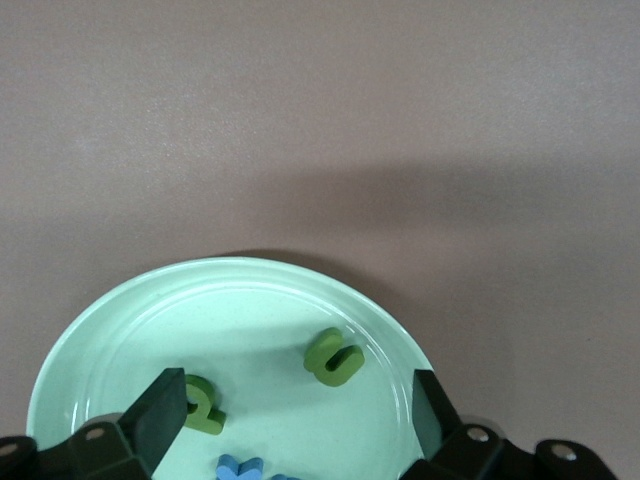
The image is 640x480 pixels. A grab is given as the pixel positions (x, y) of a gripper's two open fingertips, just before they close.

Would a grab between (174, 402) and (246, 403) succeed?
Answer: Yes

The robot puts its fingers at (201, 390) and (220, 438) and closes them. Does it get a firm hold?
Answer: No

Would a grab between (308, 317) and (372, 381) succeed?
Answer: Yes

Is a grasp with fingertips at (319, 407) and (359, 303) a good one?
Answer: No

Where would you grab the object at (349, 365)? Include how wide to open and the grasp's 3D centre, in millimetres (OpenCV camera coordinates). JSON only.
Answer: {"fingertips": [[299, 327], [367, 384]], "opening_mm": 47, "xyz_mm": [5, 56, 193]}

